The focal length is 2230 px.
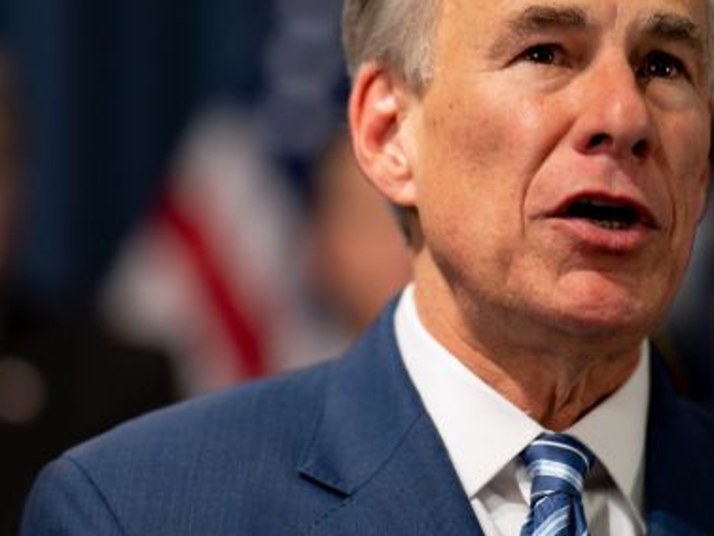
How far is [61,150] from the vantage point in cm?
554

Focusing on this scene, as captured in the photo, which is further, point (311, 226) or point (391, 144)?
point (311, 226)

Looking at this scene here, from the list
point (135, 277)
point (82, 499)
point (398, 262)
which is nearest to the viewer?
point (82, 499)

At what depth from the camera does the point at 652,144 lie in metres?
2.38

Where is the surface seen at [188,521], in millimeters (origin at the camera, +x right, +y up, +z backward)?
(-174, -262, -2291)

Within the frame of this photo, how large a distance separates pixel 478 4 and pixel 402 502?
545mm

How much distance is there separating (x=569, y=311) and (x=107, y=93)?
3.38m

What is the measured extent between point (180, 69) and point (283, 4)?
323 mm

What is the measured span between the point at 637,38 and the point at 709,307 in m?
3.52

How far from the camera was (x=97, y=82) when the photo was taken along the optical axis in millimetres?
5553

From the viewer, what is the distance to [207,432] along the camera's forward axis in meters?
2.40

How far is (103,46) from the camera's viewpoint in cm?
556

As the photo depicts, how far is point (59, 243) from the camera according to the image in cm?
558

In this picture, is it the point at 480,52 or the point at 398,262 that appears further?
the point at 398,262

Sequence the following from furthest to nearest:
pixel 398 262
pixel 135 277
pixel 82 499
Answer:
pixel 135 277 > pixel 398 262 > pixel 82 499

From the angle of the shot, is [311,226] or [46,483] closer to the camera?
[46,483]

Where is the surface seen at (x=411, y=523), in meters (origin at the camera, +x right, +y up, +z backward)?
(0.06, -0.26, -2.30)

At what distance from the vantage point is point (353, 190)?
15.4 feet

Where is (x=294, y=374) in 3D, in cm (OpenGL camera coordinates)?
(-7, -12, -257)

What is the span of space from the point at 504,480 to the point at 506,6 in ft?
1.66

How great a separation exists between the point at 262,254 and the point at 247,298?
13 cm

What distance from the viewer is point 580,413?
2.49m

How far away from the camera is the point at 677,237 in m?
2.43
